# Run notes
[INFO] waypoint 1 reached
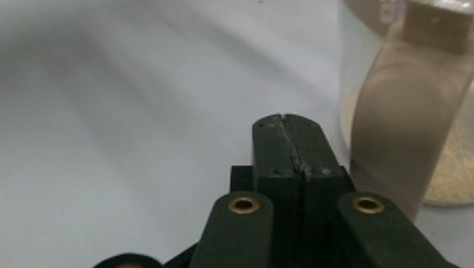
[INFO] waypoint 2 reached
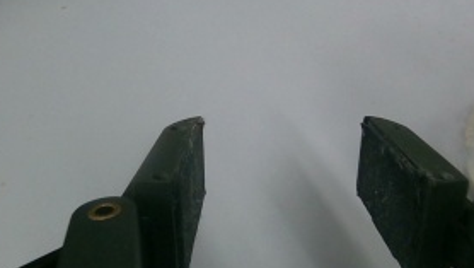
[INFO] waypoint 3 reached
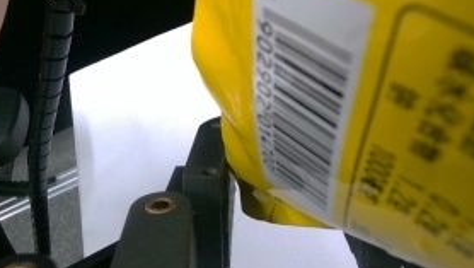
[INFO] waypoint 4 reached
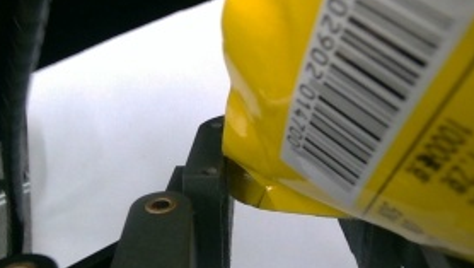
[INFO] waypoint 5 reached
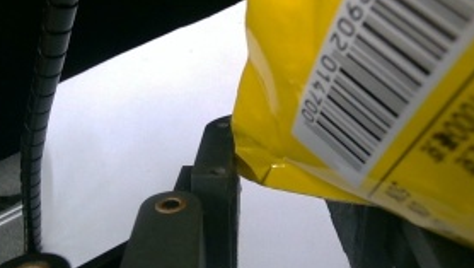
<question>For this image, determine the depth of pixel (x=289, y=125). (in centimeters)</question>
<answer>7.4 centimeters</answer>
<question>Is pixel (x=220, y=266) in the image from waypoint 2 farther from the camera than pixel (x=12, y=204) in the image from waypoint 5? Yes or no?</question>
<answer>no</answer>
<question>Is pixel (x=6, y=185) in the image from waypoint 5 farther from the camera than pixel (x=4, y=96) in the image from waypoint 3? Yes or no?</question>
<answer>yes</answer>
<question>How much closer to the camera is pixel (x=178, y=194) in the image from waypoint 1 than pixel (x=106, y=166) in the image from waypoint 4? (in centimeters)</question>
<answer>12.2 centimeters</answer>
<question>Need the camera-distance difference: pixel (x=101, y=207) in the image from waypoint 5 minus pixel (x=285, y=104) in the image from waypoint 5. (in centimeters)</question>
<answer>21.2 centimeters</answer>
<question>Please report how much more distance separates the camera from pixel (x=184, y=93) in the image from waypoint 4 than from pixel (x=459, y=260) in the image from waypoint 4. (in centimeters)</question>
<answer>26.8 centimeters</answer>
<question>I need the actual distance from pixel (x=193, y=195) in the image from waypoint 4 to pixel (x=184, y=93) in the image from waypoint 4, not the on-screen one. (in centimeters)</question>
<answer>25.3 centimeters</answer>
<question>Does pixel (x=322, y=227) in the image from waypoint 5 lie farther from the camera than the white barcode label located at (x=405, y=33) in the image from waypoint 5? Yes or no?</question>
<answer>yes</answer>
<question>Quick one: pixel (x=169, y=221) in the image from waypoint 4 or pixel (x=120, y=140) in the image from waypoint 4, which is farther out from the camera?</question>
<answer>pixel (x=120, y=140) in the image from waypoint 4</answer>
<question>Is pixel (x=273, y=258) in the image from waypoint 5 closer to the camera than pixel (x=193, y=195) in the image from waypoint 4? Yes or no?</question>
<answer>no</answer>
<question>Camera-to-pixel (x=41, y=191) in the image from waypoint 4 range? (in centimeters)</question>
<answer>29.1 centimeters</answer>
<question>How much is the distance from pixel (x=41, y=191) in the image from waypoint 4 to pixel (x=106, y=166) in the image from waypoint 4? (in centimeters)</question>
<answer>5.3 centimeters</answer>
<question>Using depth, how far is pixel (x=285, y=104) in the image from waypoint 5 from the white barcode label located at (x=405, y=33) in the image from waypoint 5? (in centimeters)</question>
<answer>2.8 centimeters</answer>
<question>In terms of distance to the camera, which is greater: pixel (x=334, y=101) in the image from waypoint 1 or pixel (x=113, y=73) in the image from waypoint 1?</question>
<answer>pixel (x=113, y=73) in the image from waypoint 1</answer>
